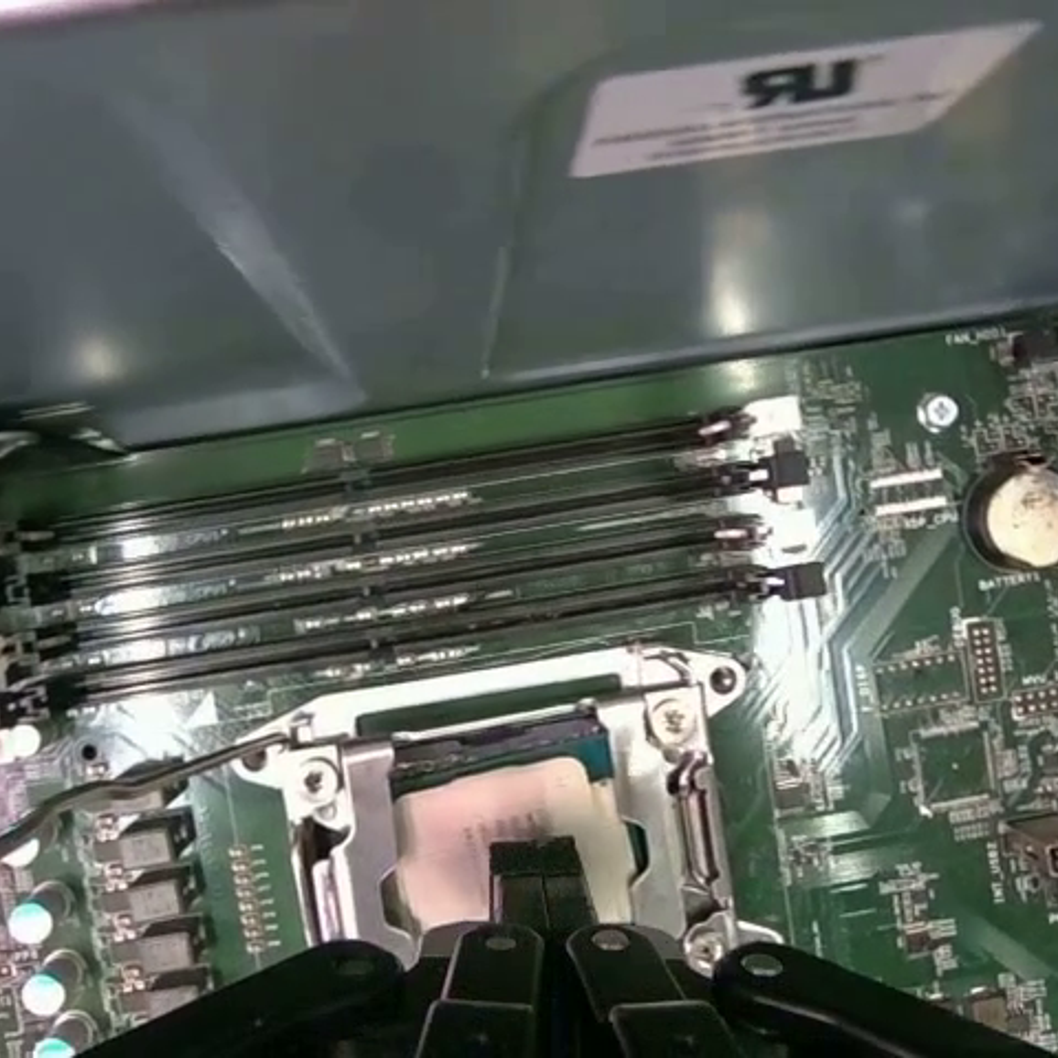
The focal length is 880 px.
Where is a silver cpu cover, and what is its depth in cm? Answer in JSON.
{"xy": [340, 823], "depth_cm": 16.9}
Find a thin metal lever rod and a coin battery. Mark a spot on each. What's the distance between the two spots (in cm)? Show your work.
Thin metal lever rod: at (117, 785), depth: about 16.5 cm
Coin battery: at (1023, 514), depth: about 17.2 cm
Gap across the image: about 18.4 cm
Depth gap = 17.2 - 16.5 = 0.7 cm
Total distance = sqrt(gap across the image^2 + depth gap^2) = sqrt(18.4^2 + 0.7^2) = 18.4 cm
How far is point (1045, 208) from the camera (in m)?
0.103
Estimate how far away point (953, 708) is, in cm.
17.8
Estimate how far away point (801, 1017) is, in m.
0.097
